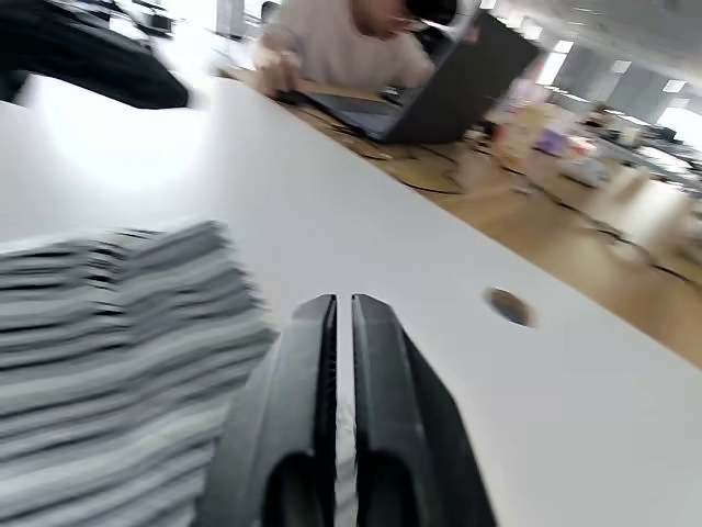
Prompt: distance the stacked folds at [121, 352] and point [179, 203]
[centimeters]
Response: Approximately 16.0 centimeters.

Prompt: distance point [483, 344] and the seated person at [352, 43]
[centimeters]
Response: Approximately 92.5 centimeters.

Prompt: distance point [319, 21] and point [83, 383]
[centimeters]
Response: Approximately 97.3 centimeters.

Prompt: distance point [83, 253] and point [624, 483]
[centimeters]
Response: Approximately 36.7 centimeters.

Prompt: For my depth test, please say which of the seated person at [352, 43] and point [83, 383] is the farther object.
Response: The seated person at [352, 43].

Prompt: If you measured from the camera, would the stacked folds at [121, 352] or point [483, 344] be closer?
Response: The stacked folds at [121, 352].

